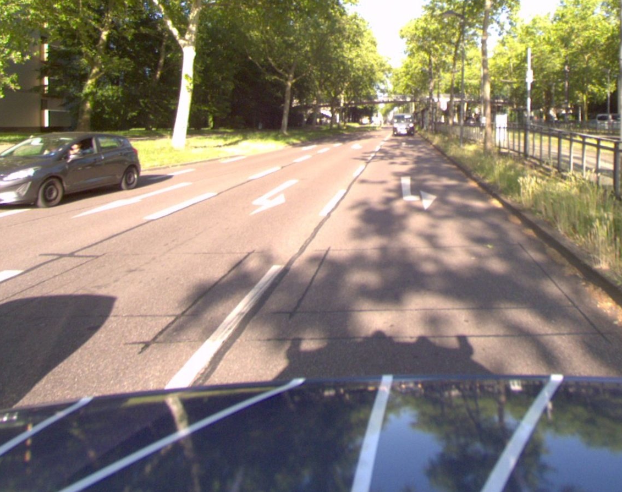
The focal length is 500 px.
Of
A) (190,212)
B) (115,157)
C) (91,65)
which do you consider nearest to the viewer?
(190,212)

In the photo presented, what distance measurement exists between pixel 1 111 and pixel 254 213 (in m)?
37.9

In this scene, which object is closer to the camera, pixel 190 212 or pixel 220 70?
pixel 190 212

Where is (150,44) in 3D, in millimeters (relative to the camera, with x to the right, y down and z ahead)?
(-12441, -15542, 38708)

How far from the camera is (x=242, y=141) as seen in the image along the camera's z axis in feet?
101

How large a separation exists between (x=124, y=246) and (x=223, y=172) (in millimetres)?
10096

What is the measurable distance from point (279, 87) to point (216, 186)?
2077 inches

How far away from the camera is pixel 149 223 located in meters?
9.58

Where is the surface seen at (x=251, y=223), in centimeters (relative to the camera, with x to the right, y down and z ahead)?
(-98, -43, 897)

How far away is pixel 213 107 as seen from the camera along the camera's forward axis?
46126 mm

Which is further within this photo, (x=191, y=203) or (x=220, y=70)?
(x=220, y=70)

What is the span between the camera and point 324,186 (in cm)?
1327

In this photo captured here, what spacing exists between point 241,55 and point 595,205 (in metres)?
43.6

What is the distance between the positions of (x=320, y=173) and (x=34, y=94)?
120 feet

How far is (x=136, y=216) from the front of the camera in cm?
1019

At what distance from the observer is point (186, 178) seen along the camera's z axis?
53.6 ft

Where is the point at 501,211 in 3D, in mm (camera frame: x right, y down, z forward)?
(3220, -539, 8190)

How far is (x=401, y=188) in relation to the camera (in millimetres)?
12030

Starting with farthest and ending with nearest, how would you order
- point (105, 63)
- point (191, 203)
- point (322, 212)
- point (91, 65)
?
point (105, 63) → point (91, 65) → point (191, 203) → point (322, 212)

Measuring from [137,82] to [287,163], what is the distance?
1038 inches

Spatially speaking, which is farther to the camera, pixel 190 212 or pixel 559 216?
pixel 190 212

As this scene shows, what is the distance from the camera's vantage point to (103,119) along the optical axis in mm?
37001

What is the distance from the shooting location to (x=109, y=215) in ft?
34.9
